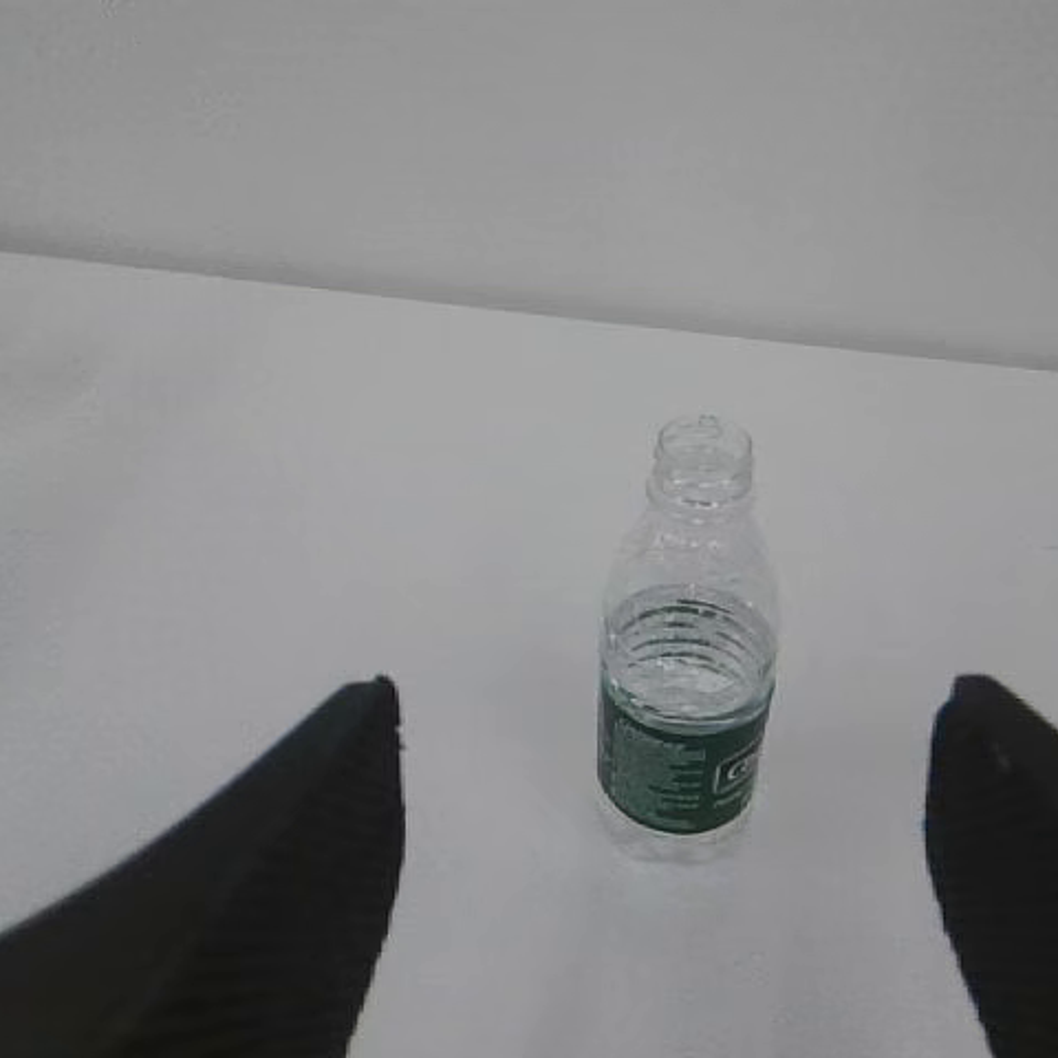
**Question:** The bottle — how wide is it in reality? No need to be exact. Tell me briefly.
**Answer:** Looks like 2 inches.

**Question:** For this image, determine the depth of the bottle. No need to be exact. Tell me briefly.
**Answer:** Depth: 14 inches.

